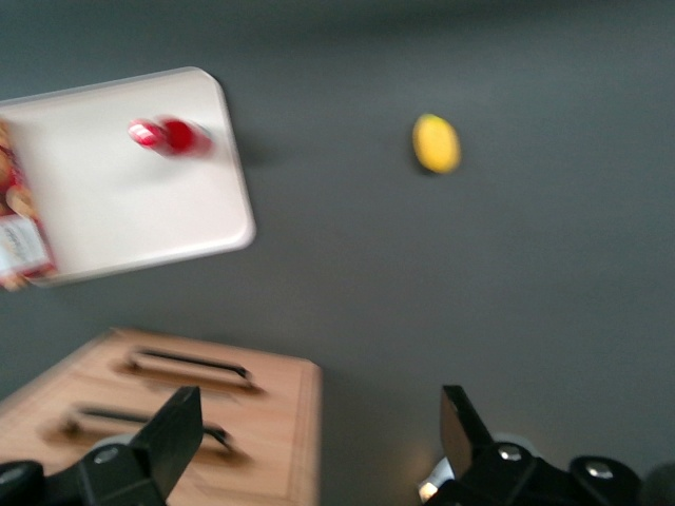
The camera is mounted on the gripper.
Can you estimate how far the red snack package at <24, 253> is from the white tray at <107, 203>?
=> 5.1 inches
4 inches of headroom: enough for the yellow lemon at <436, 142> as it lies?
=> yes
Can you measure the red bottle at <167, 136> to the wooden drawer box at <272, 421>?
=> 14.1 inches
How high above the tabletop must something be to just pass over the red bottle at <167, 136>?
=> 7.0 inches
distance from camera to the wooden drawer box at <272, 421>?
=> 19.4 inches
